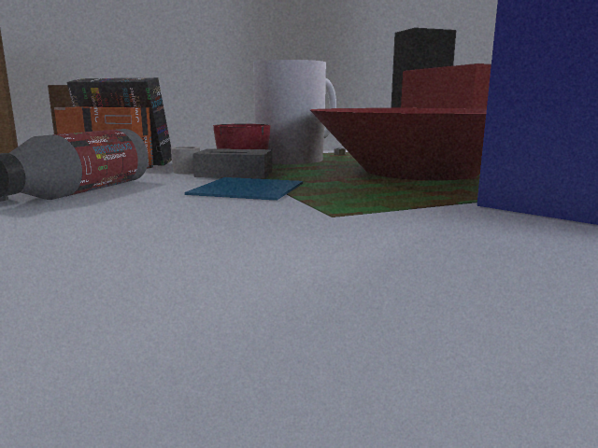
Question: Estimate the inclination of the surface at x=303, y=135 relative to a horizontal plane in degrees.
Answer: 88

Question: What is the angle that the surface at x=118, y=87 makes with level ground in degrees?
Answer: 79

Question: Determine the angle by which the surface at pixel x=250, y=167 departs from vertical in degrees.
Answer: 0

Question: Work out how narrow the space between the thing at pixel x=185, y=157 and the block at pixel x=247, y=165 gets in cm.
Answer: 0.6

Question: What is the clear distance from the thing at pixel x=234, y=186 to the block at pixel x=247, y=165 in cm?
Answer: 0.9

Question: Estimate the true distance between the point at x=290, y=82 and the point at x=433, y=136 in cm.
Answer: 20.6

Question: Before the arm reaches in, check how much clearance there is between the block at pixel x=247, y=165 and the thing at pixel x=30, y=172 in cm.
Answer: 4.4

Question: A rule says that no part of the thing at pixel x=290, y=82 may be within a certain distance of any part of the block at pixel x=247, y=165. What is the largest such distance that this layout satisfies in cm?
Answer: 6.1

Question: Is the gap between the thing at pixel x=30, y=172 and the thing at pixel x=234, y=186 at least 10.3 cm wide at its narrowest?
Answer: no

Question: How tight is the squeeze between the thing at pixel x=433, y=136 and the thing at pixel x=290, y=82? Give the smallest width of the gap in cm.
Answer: 0.9

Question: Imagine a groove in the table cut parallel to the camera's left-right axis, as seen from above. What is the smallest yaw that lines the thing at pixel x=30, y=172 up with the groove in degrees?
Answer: 70

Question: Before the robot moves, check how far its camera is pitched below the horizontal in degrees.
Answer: 15

